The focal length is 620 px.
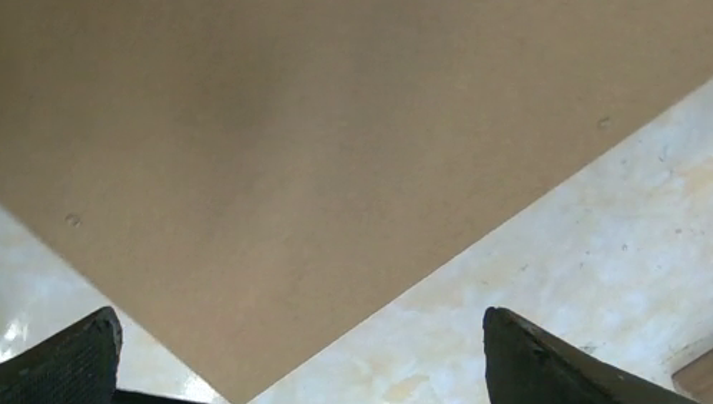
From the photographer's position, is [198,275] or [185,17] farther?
[198,275]

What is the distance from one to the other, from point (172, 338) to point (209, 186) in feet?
0.22

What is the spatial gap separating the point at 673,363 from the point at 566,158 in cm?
16.9

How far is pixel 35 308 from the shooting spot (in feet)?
0.71

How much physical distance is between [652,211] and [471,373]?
112 mm

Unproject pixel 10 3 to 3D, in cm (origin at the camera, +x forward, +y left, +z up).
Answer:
(17.2, 9.9, 5.7)

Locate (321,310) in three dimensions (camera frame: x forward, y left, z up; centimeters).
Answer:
(25.7, 1.5, -4.5)

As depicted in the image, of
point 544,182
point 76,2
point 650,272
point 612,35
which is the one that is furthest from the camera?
point 650,272

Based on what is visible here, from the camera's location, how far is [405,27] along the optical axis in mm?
215

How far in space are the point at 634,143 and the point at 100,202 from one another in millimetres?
216

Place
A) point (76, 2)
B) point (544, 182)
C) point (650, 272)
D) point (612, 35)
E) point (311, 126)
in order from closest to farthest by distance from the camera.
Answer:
point (76, 2)
point (311, 126)
point (612, 35)
point (544, 182)
point (650, 272)

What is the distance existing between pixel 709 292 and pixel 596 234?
0.09 m

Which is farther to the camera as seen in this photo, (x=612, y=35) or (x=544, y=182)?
(x=544, y=182)

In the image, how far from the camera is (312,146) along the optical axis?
0.729ft

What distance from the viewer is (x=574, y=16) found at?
234 mm

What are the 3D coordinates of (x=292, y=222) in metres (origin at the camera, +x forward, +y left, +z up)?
(0.233, 0.025, -0.008)

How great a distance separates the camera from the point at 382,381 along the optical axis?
0.950ft

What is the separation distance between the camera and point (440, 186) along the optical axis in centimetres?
24.8

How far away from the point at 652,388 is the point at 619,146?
0.627ft

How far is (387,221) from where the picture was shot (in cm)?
24.7

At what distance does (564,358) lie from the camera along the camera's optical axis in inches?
4.34

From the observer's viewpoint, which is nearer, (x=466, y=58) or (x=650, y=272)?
(x=466, y=58)

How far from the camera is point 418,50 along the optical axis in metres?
0.22
